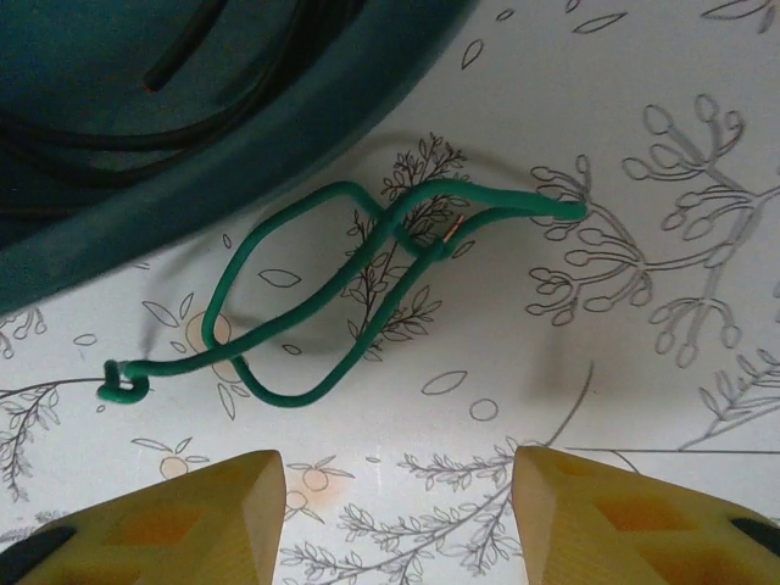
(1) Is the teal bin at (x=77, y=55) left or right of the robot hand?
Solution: left
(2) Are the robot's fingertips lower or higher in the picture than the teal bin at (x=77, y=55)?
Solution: lower
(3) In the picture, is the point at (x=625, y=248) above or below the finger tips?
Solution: above
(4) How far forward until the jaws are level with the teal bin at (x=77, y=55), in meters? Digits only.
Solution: 0.05
